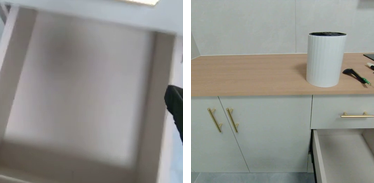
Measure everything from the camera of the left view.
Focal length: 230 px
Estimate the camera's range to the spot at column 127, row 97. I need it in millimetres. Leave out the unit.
574
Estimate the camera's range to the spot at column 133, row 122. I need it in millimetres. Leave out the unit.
562
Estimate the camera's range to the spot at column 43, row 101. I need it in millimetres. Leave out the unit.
555
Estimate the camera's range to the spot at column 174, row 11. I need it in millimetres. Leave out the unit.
372
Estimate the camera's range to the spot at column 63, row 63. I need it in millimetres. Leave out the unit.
576
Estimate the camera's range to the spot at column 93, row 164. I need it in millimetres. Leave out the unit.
538
